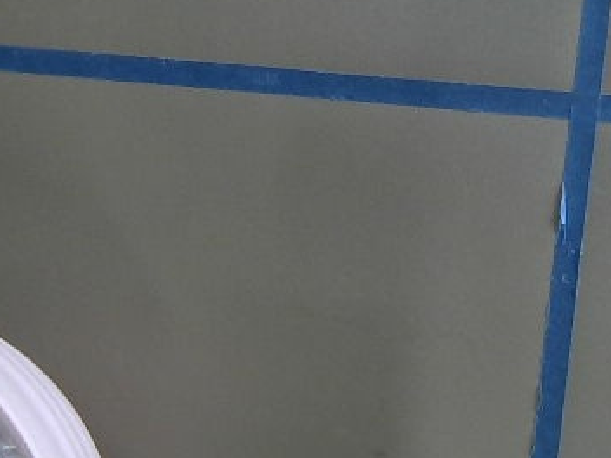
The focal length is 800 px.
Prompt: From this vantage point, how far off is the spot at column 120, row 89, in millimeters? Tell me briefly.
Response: About 328 millimetres from the camera.

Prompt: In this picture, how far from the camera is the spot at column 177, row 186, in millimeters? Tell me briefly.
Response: About 323 millimetres from the camera.

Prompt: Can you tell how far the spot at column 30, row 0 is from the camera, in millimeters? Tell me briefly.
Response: 336 millimetres or so.

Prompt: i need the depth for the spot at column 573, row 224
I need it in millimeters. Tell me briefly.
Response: Maybe 294 millimetres.

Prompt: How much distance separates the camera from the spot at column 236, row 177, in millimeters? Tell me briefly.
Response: Maybe 319 millimetres.

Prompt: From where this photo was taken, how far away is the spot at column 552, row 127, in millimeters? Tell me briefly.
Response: 296 millimetres from the camera.

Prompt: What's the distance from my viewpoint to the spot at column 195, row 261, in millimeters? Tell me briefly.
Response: Roughly 321 millimetres.

